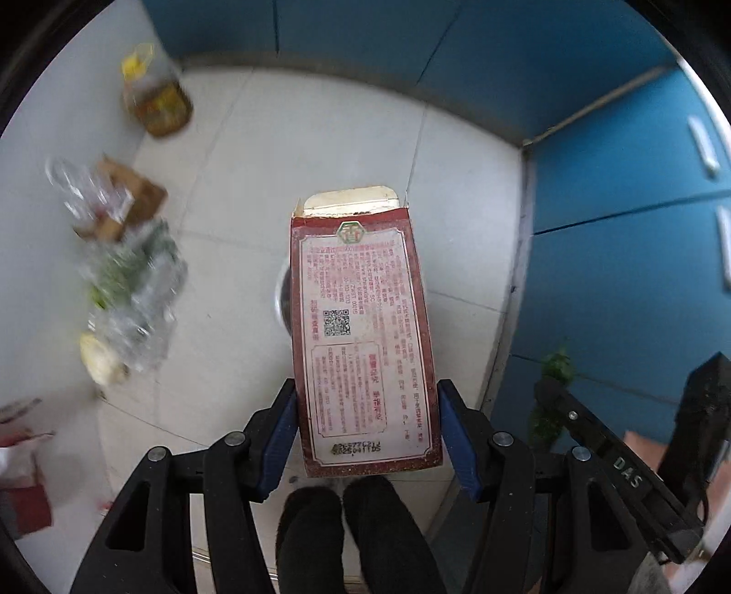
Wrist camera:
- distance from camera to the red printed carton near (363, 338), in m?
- Roughly 0.115m.
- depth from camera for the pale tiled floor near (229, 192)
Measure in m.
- Roughly 0.620m.
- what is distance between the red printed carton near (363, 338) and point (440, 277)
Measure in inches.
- Roughly 25.5in.
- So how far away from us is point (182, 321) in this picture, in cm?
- Roughly 61.4cm.
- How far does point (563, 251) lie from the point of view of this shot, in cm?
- Roughly 52.7cm.
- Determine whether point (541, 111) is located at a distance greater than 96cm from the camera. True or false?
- False.
